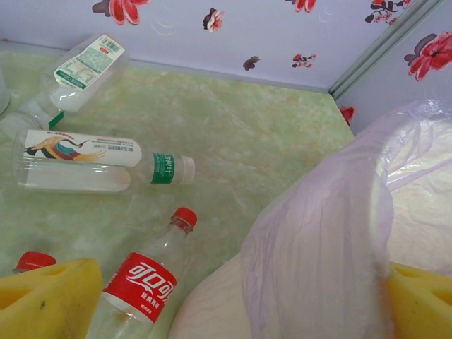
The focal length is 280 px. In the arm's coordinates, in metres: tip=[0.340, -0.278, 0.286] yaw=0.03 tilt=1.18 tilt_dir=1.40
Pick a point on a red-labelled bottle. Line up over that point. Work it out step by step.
Red-labelled bottle: at (140, 286)
Spot straight below the gripper: (119, 329)
Gap right in the image ≈ 0.005 m
Gap up in the image ≈ 0.032 m
Image right, in the arm's axes = (cos(yaw), sin(yaw)) = (cos(0.03), sin(0.03)) = (1.000, 0.030)
Image up, in the arm's axes = (-sin(yaw), cos(yaw)) = (-0.030, 1.000)
Move = gap right × image right + gap up × image up = 0.005 × (1.000, 0.030) + 0.032 × (-0.030, 1.000) = (0.004, 0.032) m
Goal = tip + move = (0.340, -0.278) + (0.004, 0.032) = (0.344, -0.246) m
Distance to move = √(0.004² + 0.032²) = 0.032 m
Lined up before moving (within 0.02 m)? 0.032 ≥ 0.02, so no
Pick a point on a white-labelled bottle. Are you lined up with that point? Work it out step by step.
White-labelled bottle: at (85, 161)
Spot straight below the gripper: (119, 329)
Gap right in the image ≈ -0.081 m
Gap up in the image ≈ 0.149 m
Image right, in the arm's axes = (cos(yaw), sin(yaw)) = (cos(0.03), sin(0.03)) = (1.000, 0.030)
Image up, in the arm's axes = (-sin(yaw), cos(yaw)) = (-0.030, 1.000)
Move = gap right × image right + gap up × image up = -0.081 × (1.000, 0.030) + 0.149 × (-0.030, 1.000) = (-0.085, 0.147) m
Goal = tip + move = (0.340, -0.278) + (-0.085, 0.147) = (0.255, -0.131) m
Distance to move = √((-0.085)² + 0.147²) = 0.170 m
Lined up (within 0.02 m)? 0.170 ≥ 0.02, so no
